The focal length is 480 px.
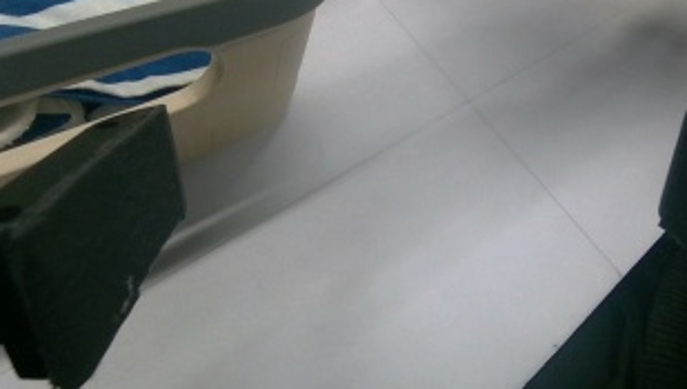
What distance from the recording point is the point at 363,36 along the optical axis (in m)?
0.238

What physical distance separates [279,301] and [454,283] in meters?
0.068

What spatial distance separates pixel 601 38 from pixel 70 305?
0.999 ft

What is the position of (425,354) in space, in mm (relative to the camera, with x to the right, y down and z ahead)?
(30, 58, 176)

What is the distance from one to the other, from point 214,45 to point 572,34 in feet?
0.756

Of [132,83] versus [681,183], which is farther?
[132,83]

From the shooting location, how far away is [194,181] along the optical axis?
189 millimetres

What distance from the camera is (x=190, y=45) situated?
0.120 metres

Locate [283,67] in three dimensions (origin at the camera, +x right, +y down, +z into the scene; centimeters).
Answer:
(-2.0, -4.4, 16.6)

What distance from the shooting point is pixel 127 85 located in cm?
17.1

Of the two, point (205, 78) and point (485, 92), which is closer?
point (205, 78)

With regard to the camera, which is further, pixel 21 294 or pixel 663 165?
pixel 663 165

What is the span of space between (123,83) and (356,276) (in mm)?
107

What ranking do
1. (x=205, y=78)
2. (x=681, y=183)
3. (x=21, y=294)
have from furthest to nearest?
1. (x=205, y=78)
2. (x=681, y=183)
3. (x=21, y=294)

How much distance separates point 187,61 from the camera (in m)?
0.182

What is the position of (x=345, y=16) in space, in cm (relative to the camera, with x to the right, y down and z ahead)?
(0.1, -9.0, 24.1)

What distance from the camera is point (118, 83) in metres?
0.169

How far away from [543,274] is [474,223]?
0.036m

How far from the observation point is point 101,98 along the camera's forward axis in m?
0.164

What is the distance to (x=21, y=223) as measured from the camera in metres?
0.055

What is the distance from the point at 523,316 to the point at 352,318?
0.229 feet

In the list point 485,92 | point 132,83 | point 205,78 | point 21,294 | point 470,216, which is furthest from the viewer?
point 485,92

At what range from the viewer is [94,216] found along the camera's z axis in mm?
64
